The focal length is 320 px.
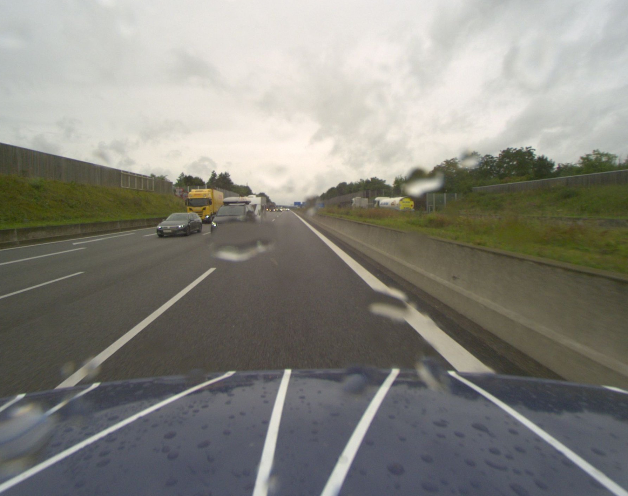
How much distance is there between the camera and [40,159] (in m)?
26.5

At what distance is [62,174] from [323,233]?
28469 mm

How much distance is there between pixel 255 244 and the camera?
14.5 meters

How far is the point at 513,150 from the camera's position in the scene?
219ft

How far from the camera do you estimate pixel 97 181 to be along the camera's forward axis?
3511 cm

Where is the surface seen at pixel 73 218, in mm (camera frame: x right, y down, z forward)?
(-19024, -2318, 23526)

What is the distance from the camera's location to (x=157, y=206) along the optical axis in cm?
4230

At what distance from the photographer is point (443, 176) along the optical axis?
66933mm

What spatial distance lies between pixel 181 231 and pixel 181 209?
33569 mm

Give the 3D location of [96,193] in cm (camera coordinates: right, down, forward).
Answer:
(-2300, -573, 3141)

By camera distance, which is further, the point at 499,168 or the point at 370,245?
the point at 499,168

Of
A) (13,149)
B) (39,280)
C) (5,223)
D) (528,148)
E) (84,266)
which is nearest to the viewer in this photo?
(39,280)

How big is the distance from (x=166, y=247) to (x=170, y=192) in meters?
49.6

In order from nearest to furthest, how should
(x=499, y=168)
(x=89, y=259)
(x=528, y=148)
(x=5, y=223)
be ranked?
(x=89, y=259) < (x=5, y=223) < (x=528, y=148) < (x=499, y=168)

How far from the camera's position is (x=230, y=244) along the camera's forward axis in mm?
14687

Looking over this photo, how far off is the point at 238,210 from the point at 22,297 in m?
14.2

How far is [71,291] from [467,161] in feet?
271

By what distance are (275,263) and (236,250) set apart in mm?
3775

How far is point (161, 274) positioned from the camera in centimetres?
814

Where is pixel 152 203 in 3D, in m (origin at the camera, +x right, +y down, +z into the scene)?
(-22.28, -6.06, 41.47)

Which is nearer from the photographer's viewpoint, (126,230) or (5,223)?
(5,223)

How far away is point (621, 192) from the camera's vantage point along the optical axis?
98.6ft

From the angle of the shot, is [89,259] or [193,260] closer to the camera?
[193,260]
